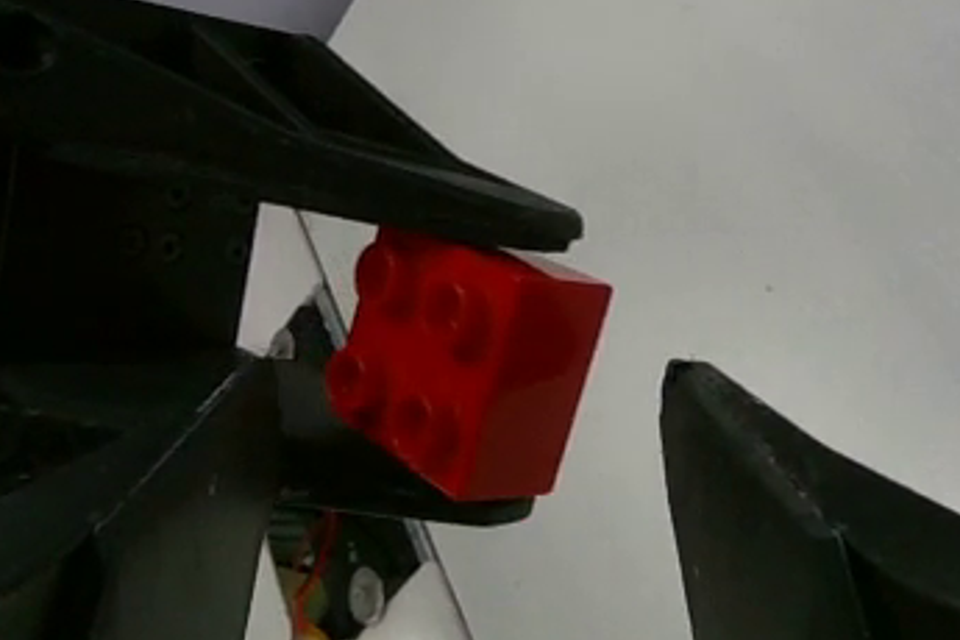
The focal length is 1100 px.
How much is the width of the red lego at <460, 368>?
about 3 centimeters
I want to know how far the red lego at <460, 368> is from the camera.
about 14 centimeters
